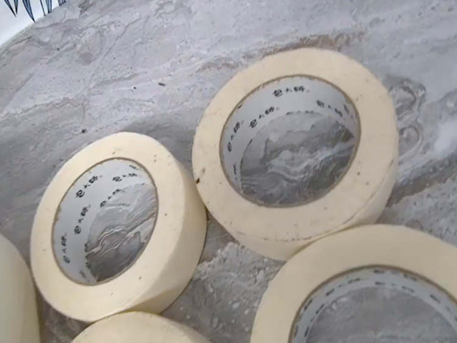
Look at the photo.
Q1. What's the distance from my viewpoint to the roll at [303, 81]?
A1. 254 mm

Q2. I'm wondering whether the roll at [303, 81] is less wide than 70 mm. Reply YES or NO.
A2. NO

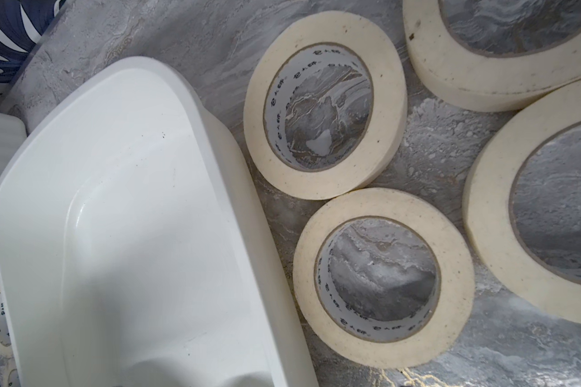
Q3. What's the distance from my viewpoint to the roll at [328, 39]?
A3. 204 mm

